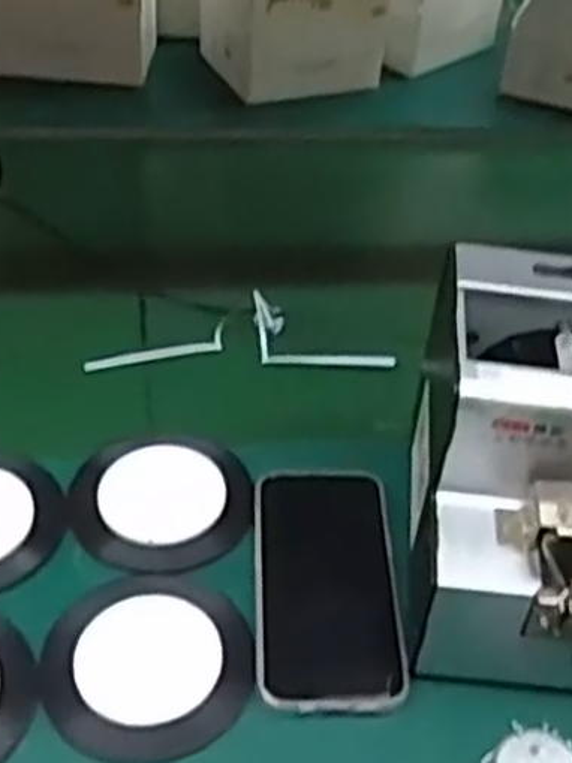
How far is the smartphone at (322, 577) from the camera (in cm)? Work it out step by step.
Edges: (329, 473), (332, 713)
True span across the view ≈ 12.7 cm
Span in pixels = sqrt((332 - 329)^2 + (713 - 473)^2) = 240 px
Focal length ≈ 1000 px
Distance from the camera = focal length * true span / span in pixels = 1000 * 12.7 / 240 = 52.9 cm
